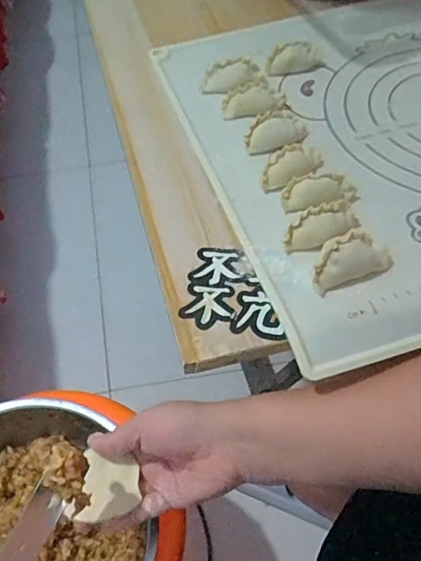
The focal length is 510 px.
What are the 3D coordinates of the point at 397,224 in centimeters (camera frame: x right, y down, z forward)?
(14.1, -4.2, 40.0)

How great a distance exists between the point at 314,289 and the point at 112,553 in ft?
0.988

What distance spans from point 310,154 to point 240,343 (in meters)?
0.186

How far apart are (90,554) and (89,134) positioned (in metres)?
1.075

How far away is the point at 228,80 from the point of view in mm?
497

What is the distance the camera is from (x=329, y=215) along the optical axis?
384 mm

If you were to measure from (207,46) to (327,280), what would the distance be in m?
0.319

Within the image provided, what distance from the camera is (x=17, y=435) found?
49.0cm

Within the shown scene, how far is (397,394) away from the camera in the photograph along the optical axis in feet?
1.101

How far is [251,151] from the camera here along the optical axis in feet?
1.479

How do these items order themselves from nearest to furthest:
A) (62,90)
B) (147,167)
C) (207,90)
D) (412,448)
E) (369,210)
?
(412,448)
(369,210)
(147,167)
(207,90)
(62,90)

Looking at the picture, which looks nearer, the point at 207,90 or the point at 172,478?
the point at 172,478

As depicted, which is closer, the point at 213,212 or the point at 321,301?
the point at 321,301

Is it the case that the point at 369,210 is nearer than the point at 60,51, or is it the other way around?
the point at 369,210

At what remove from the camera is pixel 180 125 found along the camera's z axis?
0.482 m

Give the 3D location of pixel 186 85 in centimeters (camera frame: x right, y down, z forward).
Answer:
(-2.5, -19.6, 51.8)

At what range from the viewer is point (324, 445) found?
0.332 meters

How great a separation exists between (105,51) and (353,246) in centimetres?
36.3

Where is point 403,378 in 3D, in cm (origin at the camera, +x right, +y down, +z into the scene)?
(12.6, 6.5, 34.0)

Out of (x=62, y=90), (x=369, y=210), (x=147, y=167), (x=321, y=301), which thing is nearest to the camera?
(x=321, y=301)

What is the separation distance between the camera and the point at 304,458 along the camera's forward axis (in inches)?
13.10

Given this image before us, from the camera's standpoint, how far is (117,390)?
87.3cm
